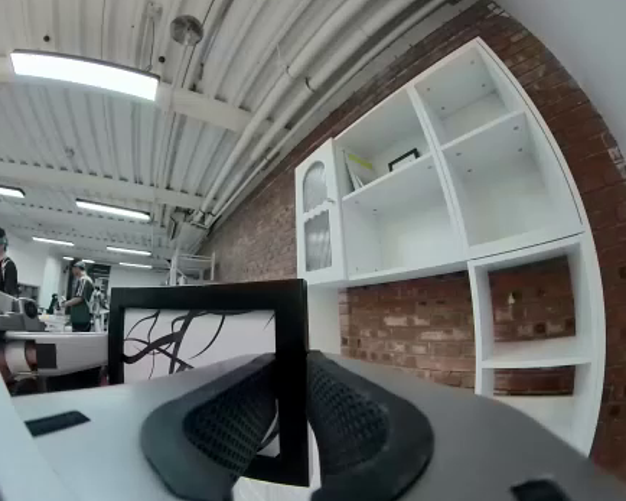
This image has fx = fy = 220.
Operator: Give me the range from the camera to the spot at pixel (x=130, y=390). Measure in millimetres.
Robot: About 49 mm
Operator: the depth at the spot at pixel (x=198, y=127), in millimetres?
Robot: About 1920 mm
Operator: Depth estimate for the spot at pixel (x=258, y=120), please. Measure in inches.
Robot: About 59.2 in
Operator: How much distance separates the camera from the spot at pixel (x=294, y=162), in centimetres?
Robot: About 184.7 cm
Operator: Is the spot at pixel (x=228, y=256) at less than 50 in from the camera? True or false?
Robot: False
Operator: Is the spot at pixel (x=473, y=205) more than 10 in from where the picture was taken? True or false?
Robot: True
